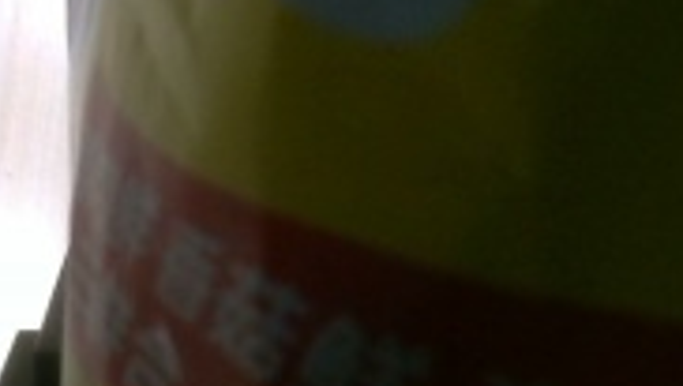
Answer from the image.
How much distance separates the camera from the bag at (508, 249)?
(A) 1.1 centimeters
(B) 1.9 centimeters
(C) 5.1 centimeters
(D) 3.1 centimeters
C

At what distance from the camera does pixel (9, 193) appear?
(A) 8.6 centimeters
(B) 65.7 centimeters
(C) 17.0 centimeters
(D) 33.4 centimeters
D

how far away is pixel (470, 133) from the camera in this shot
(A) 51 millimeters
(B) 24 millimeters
A

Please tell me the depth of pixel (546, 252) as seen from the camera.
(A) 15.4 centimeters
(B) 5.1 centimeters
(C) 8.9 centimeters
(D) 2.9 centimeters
B

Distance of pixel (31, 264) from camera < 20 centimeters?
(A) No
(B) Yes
A

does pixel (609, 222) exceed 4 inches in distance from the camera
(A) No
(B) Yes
A

